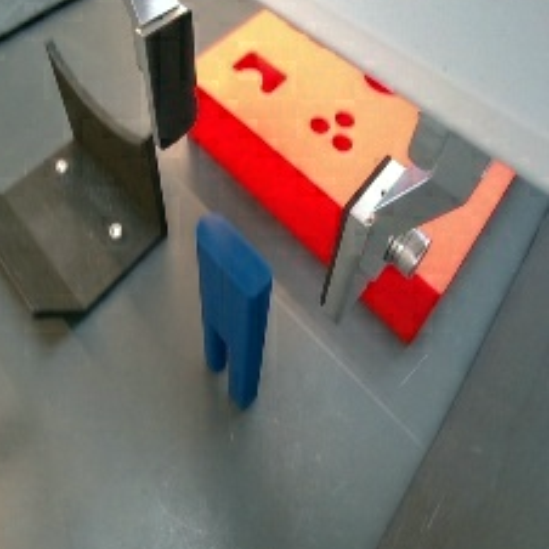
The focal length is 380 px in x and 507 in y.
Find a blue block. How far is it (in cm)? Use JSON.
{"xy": [234, 283], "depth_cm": 16.0}
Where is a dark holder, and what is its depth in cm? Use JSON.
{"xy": [64, 234], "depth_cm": 28.9}
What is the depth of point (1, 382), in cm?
24.5
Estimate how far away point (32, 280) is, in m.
0.25
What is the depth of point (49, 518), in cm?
21.1
